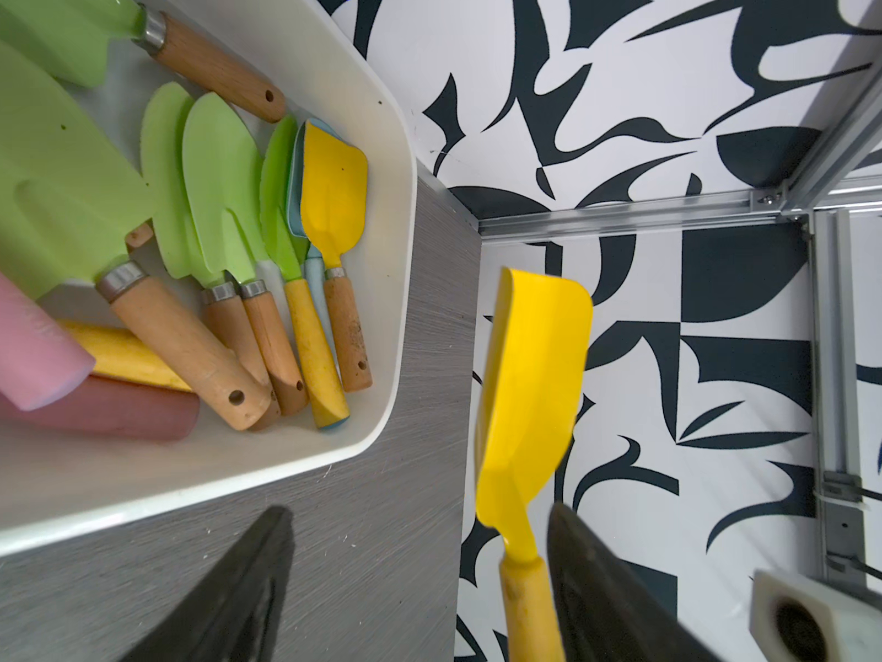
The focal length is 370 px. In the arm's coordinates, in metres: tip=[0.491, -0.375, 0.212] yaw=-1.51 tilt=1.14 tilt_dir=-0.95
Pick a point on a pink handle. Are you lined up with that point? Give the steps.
Pink handle: at (1, 325)
Where the gripper would land if lowered vertically: (132, 447)
Gap right in the picture ≈ -0.043 m
Gap up in the picture ≈ 0.050 m
Picture right, in the arm's axes = (cos(yaw), sin(yaw)) = (cos(-1.51), sin(-1.51)) = (0.061, -0.998)
Picture up, in the arm's axes = (-sin(yaw), cos(yaw)) = (0.998, 0.061)
Move = gap right × picture right + gap up × picture up = -0.043 × (0.061, -0.998) + 0.050 × (0.998, 0.061) = (0.047, 0.046) m
Target = tip + move = (0.491, -0.375) + (0.047, 0.046) = (0.538, -0.329) m
Distance to move = √(0.047² + 0.046²) = 0.066 m
Lined up (within 0.02 m)? 0.066 ≥ 0.02, so no
